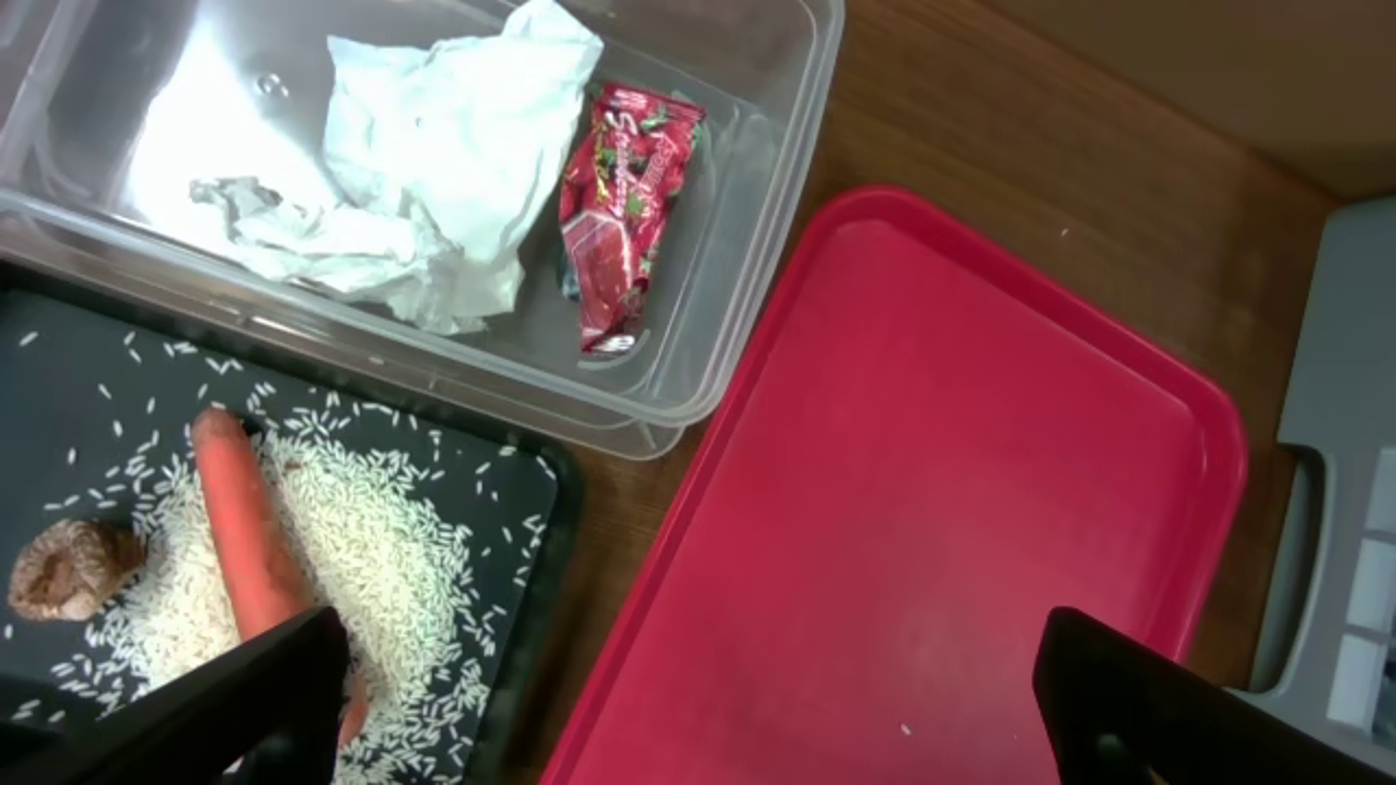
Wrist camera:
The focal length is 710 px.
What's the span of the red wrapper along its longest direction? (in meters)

It measures roughly 0.110m.

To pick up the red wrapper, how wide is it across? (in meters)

Maybe 0.047m.

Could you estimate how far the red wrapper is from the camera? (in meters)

About 0.326m.

